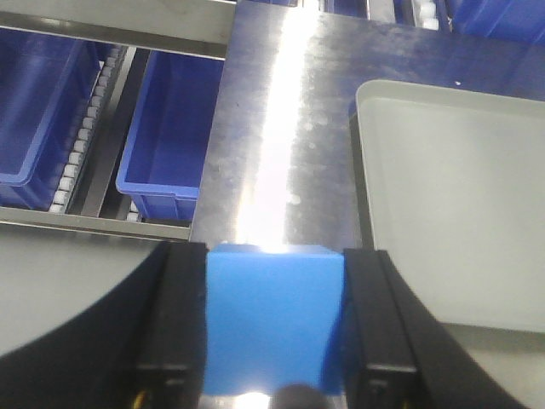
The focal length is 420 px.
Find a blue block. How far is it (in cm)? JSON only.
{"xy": [273, 302], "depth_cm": 10.4}
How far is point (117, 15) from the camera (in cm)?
52.4
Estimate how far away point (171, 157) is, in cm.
94.9
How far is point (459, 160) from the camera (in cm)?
36.8
